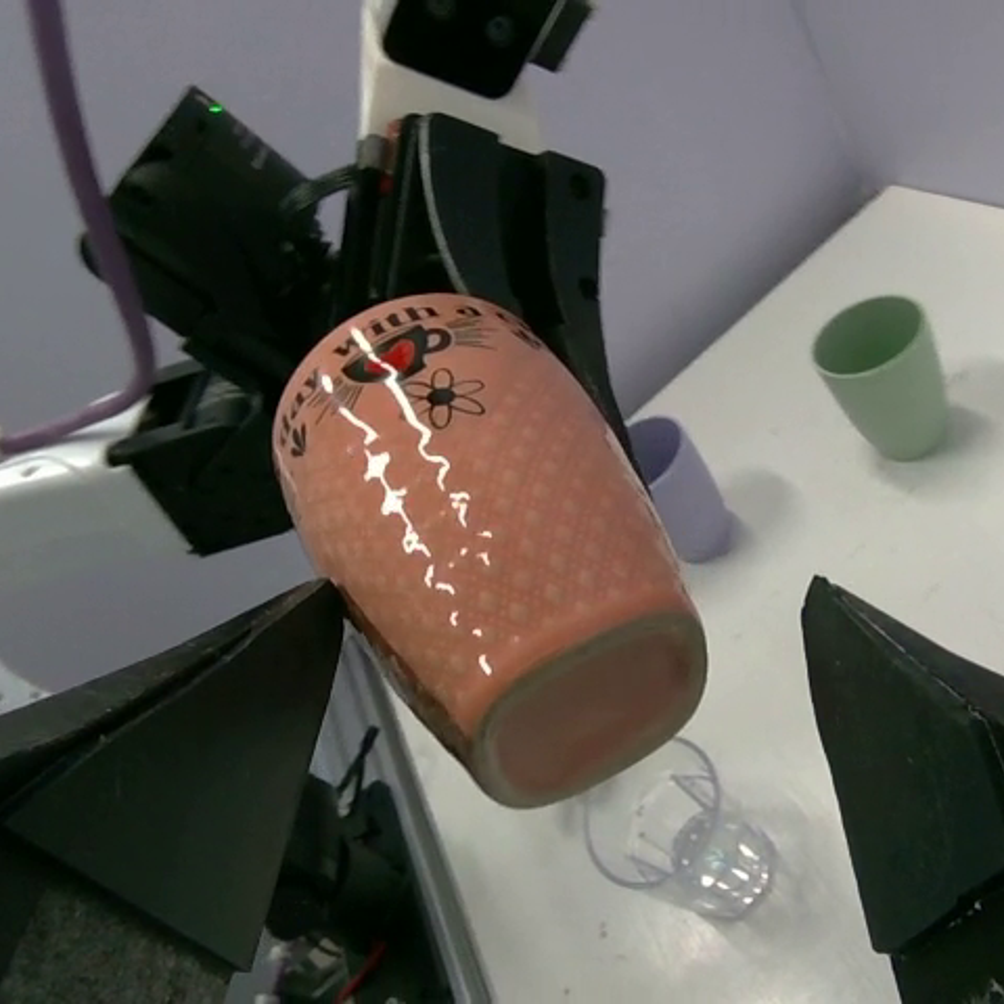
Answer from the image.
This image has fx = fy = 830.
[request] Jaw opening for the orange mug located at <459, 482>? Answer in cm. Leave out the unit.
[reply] 5.7
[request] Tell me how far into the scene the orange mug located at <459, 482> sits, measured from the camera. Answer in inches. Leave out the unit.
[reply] 5.4
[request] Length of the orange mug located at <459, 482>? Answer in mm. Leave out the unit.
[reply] 102
